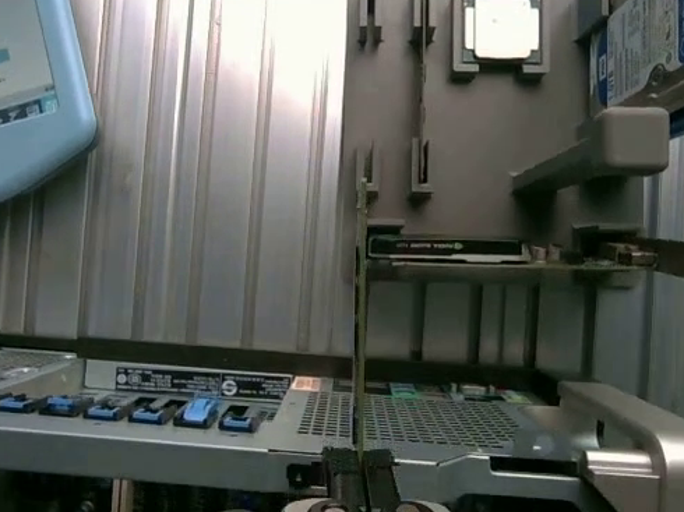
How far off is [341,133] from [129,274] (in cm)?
18.0

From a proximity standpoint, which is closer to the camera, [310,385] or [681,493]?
[681,493]

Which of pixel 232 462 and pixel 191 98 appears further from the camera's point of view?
pixel 191 98

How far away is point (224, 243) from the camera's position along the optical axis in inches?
15.19

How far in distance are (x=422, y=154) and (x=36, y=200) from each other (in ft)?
0.902

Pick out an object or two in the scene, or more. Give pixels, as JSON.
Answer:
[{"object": "ram", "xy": [362, 321]}]

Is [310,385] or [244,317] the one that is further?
[244,317]

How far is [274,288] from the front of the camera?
1.261 ft

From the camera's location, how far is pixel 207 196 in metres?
0.388

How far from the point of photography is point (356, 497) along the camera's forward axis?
12.4cm

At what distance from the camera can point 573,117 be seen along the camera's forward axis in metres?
0.381

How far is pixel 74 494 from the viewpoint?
363 mm

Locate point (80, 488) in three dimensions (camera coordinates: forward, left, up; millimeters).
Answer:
(364, 177, -157)

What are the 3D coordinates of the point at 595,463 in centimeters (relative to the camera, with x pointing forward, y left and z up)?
(22.5, -10.4, -8.5)

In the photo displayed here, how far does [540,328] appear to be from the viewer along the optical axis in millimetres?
385

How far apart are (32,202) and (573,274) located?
0.388 m

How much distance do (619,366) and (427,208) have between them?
0.173 m

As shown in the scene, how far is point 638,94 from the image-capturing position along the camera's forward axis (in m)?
0.312
